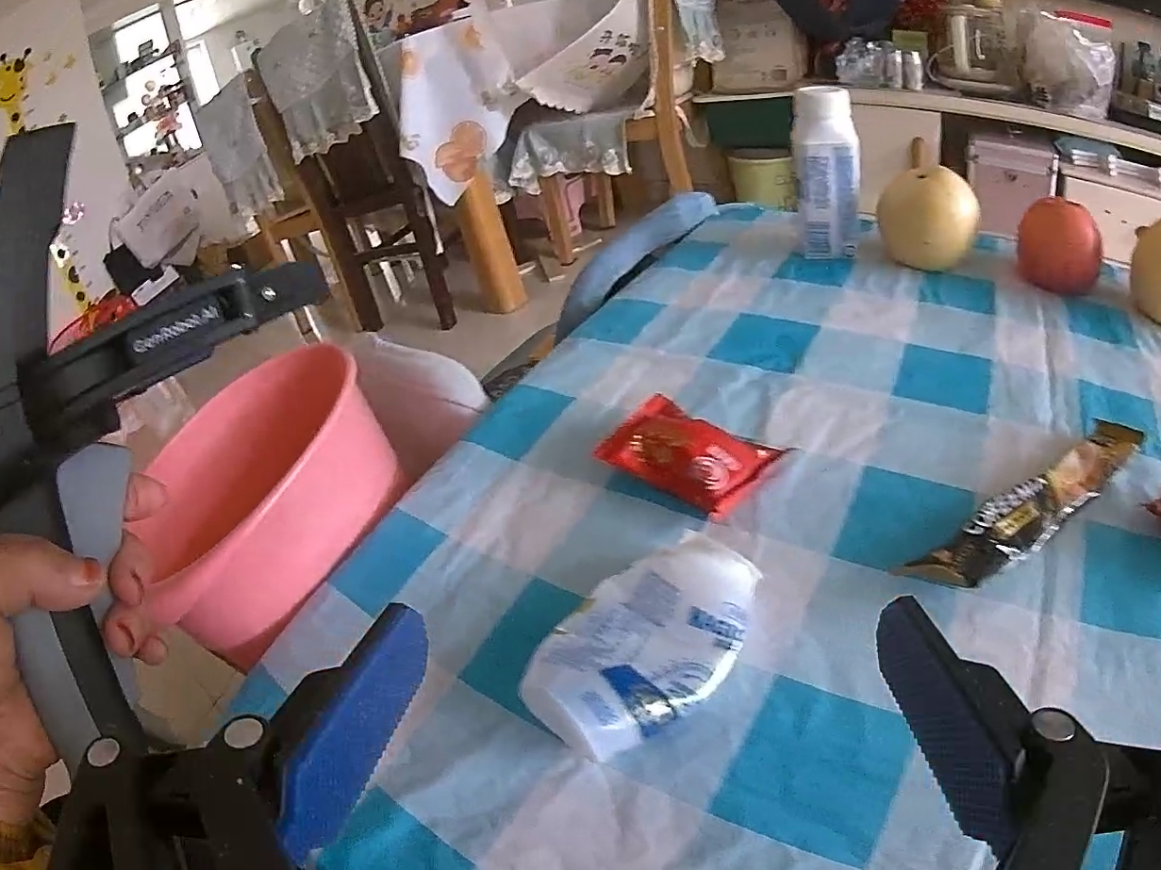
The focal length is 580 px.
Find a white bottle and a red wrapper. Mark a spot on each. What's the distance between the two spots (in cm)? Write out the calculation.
White bottle: pixel (828, 157), depth ≈ 37.1 cm
Red wrapper: pixel (691, 459), depth ≈ 25.0 cm
Difference in the image plane ≈ 24.1 cm
Depth difference = 37.1 - 25.0 = 12.1 cm
Distance = √(difference in the image plane² + depth difference²) = √(24.1² + 12.1²) = 27.0 cm
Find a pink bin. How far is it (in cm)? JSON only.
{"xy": [246, 523], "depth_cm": 21.5}
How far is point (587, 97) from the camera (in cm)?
122.8
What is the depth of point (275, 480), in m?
0.390
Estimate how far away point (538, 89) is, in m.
1.104
